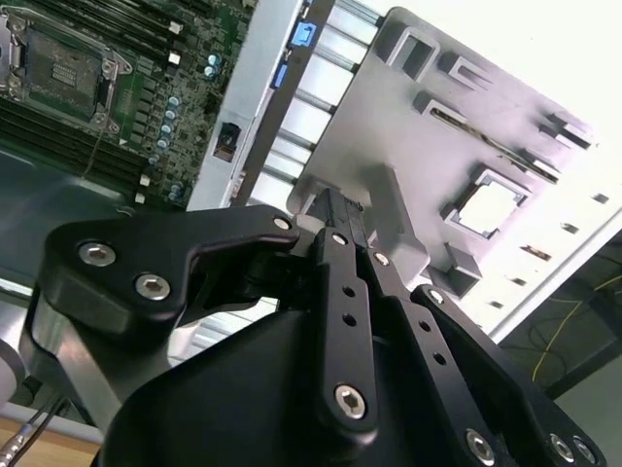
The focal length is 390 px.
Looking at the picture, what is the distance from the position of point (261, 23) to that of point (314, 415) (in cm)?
15.5

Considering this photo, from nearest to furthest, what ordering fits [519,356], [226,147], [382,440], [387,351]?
[382,440] < [387,351] < [226,147] < [519,356]

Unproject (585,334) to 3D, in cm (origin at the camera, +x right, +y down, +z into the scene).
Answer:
(114.9, 43.0, 158.3)

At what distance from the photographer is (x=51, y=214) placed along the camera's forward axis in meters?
0.322

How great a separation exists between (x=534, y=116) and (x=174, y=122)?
0.317 metres

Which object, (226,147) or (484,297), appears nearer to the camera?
(226,147)

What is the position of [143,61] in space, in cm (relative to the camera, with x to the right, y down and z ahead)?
(-13.6, -13.8, 31.2)

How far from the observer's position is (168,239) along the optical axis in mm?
85

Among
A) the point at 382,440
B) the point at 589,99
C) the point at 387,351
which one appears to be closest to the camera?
the point at 382,440

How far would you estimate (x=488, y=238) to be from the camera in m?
0.390

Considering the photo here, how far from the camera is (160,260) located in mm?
78

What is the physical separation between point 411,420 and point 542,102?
0.348 m

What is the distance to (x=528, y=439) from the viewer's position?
0.265 ft

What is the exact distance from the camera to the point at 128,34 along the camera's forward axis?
0.300m

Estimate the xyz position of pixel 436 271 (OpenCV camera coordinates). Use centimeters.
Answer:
(14.0, 4.5, 42.3)

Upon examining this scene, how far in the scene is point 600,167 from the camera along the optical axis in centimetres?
36.6

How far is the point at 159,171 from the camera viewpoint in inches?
14.19

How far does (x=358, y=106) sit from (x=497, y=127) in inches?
4.99

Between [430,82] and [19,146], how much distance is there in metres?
0.375

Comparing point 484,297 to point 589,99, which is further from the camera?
point 484,297

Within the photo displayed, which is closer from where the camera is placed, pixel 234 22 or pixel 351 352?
pixel 351 352

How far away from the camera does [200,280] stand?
3.75 inches

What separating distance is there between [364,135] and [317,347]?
0.303 metres
